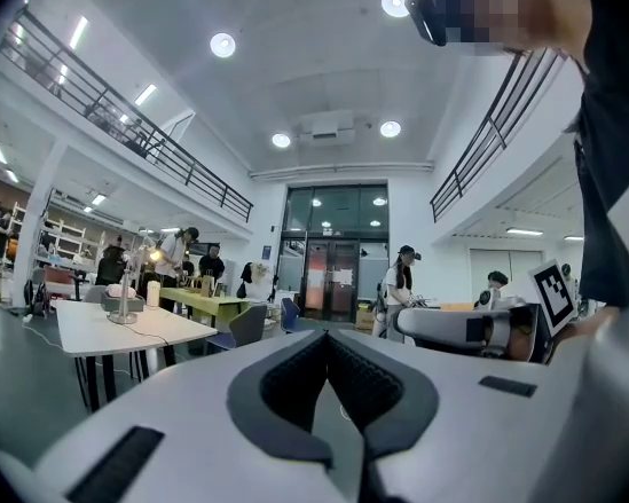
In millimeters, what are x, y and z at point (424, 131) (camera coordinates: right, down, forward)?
(3117, -3459, 3801)

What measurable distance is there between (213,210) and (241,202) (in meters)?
1.560

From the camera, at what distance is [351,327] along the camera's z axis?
429.2 centimetres

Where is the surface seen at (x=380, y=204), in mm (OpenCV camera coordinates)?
(2141, -1523, 5251)

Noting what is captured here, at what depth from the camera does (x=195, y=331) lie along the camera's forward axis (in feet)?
2.364

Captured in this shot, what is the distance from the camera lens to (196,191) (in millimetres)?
3496

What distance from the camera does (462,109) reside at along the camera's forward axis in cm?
231.1

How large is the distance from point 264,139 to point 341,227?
13.060 ft

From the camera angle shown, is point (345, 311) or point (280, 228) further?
point (280, 228)

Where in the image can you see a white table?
[151,329]

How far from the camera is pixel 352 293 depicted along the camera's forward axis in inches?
193.68

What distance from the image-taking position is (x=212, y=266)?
317.5 centimetres

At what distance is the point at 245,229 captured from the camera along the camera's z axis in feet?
18.073

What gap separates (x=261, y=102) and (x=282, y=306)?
523.6 centimetres

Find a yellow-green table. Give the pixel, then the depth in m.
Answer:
(205, 303), 1.777 m

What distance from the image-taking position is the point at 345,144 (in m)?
4.921

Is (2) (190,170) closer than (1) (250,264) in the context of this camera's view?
Yes

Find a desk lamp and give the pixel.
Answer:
(124, 300)

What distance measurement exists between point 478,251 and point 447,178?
102.02 inches

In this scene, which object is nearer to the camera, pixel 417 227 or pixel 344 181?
pixel 417 227
